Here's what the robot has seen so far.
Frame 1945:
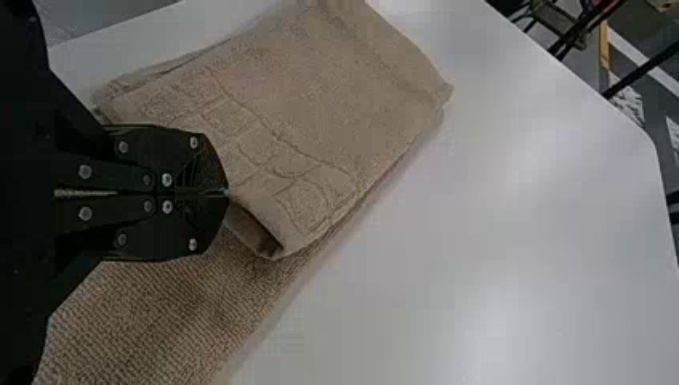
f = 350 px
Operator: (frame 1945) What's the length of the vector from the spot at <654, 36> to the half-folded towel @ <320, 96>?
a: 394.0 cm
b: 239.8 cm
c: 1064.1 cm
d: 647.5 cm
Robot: d
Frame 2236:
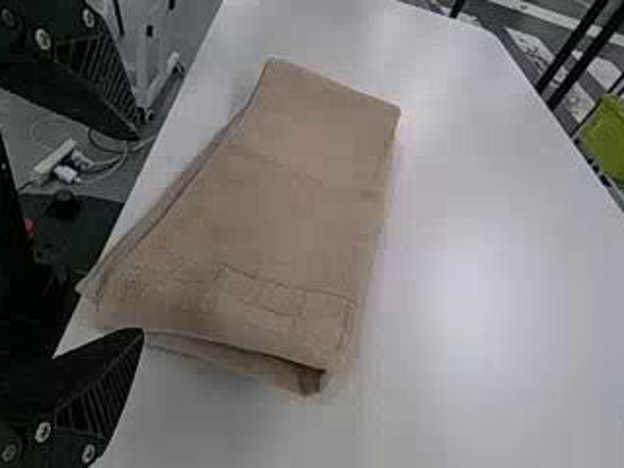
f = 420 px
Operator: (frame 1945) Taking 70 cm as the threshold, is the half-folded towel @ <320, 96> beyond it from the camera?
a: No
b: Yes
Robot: a
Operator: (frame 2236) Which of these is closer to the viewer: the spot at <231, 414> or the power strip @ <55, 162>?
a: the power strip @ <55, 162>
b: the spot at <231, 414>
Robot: b
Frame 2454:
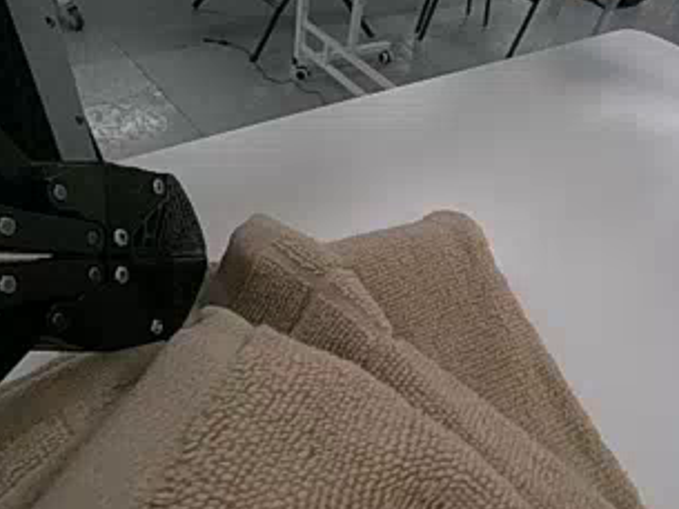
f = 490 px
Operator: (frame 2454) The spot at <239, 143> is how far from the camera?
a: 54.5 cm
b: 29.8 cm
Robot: b
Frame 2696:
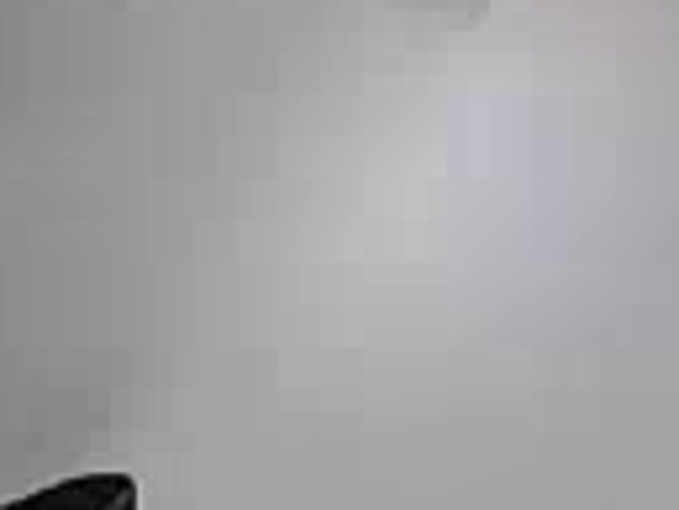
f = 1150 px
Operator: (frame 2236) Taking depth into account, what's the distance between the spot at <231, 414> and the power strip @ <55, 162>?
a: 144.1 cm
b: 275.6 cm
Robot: a
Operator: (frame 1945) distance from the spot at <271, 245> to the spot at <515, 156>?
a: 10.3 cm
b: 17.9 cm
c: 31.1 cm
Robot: c
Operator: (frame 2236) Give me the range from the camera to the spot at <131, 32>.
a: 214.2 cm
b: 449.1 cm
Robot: a
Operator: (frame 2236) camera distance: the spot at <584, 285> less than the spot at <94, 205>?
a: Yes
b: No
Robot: a
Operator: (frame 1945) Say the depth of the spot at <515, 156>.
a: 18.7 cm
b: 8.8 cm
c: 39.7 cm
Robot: c
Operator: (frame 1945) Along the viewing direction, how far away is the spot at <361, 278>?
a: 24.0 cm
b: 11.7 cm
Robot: a
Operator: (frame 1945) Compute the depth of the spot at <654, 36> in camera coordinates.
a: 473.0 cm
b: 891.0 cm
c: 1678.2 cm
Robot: a
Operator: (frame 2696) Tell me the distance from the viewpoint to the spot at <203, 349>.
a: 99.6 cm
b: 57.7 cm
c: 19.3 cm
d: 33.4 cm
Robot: d
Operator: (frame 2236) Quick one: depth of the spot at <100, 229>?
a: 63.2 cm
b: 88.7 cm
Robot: b
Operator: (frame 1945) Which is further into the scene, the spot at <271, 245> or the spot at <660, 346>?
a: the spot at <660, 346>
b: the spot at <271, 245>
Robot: a
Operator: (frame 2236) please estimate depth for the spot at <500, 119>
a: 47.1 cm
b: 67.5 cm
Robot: b
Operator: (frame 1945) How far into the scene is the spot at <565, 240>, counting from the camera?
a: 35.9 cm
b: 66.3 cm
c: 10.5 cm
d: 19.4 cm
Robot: a
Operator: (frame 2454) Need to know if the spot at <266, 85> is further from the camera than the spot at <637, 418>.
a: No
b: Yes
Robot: b
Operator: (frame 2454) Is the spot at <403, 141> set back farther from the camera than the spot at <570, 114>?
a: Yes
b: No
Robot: b
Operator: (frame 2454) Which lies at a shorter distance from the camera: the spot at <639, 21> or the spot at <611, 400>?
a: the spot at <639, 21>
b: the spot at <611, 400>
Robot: b
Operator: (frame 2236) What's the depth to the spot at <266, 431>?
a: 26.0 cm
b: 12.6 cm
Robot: a
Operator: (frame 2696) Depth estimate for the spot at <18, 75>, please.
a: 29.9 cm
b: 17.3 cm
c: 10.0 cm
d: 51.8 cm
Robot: a
